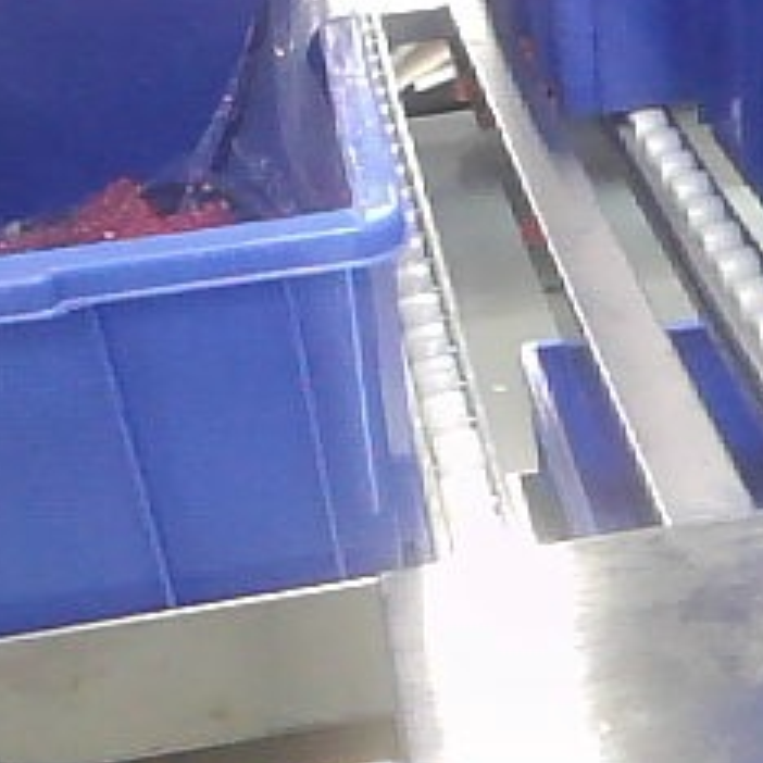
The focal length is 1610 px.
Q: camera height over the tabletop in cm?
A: about 29.3 centimeters
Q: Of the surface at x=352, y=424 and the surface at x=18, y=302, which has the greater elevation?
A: the surface at x=18, y=302
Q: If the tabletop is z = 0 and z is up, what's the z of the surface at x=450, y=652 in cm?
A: about 0.0 centimeters
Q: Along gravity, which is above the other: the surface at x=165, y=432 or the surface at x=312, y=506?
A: the surface at x=165, y=432
